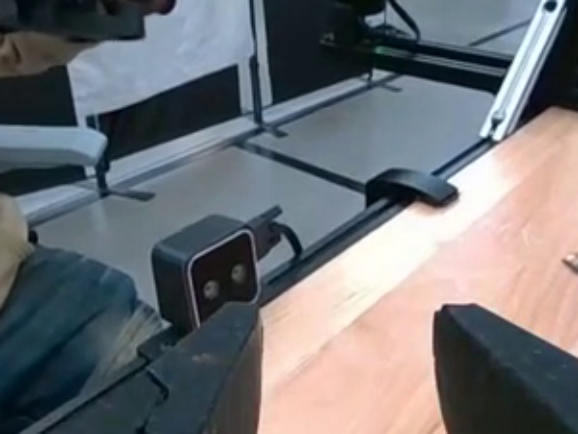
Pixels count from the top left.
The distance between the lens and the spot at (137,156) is 231cm.
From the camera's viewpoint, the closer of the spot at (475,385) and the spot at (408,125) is the spot at (475,385).
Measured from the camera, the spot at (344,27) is 70cm away.
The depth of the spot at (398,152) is 238cm.
